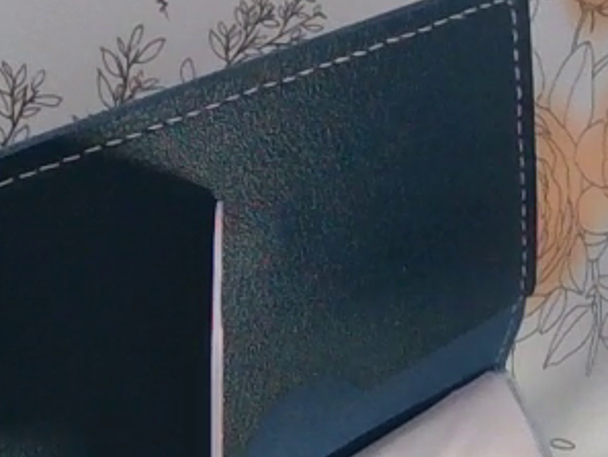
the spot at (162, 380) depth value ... 14.1 cm
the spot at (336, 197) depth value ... 15.9 cm
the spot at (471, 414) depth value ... 17.2 cm
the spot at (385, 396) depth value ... 16.6 cm
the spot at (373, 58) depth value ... 16.5 cm
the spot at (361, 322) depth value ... 16.2 cm
